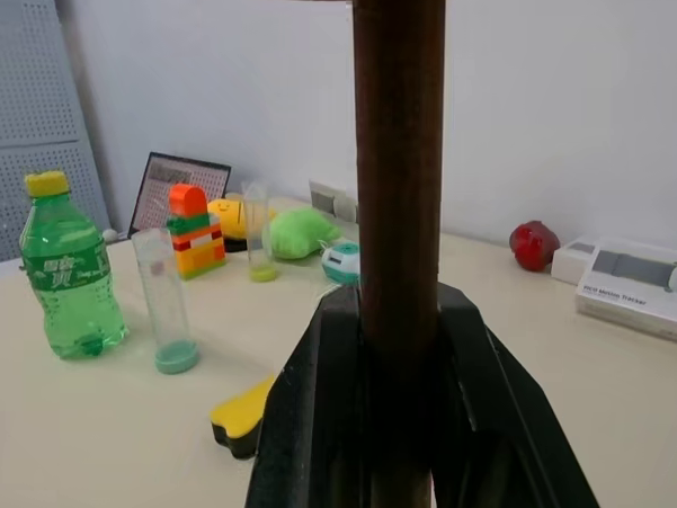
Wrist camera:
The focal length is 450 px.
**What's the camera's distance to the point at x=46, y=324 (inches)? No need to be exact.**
I'd say 15 in.

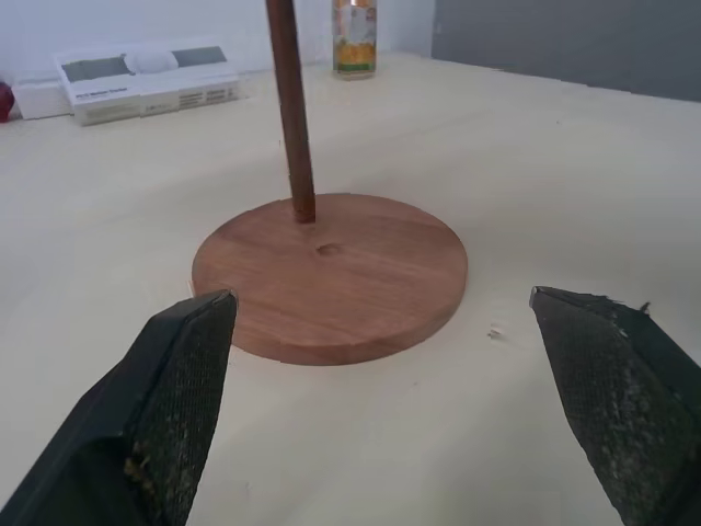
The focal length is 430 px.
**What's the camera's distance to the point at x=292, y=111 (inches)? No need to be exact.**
I'd say 8 in.

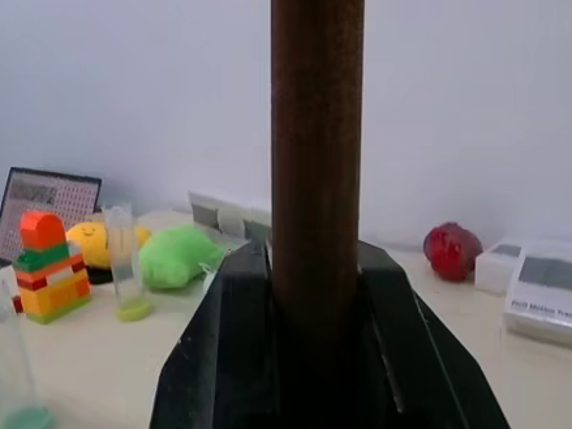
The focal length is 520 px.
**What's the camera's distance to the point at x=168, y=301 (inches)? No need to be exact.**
I'd say 22 in.

